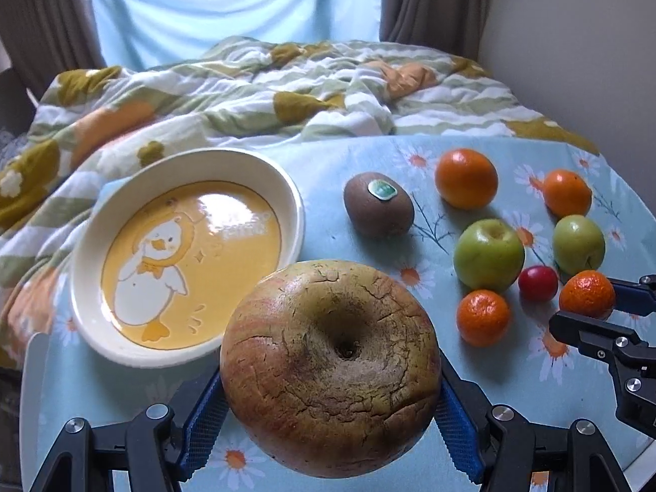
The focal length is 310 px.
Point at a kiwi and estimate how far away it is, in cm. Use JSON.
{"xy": [378, 205], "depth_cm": 21.9}
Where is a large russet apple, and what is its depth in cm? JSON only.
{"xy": [331, 367], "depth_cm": 8.2}
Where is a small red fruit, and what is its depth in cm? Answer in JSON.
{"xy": [538, 283], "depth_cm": 19.7}
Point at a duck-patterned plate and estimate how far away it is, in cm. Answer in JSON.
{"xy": [92, 244], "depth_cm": 21.2}
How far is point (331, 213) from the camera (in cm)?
25.8
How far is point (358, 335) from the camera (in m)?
0.091
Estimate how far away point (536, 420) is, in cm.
16.2
